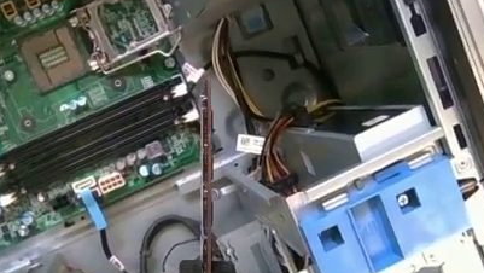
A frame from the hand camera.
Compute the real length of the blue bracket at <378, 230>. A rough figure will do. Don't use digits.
Eight centimetres.

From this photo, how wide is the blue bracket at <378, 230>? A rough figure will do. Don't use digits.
Four centimetres.

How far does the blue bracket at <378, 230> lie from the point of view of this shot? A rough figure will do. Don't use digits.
Twenty-four centimetres.

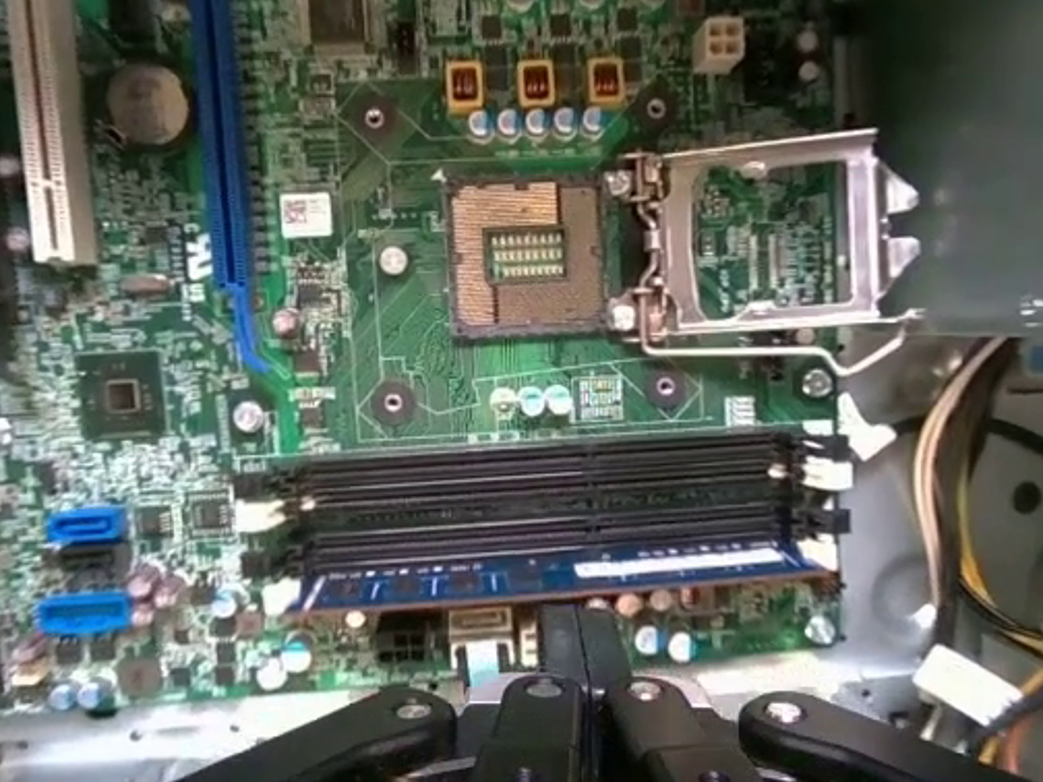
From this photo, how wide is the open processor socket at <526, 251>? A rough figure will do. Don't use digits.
Four centimetres.

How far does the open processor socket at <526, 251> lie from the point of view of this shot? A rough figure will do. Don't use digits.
Twenty-two centimetres.

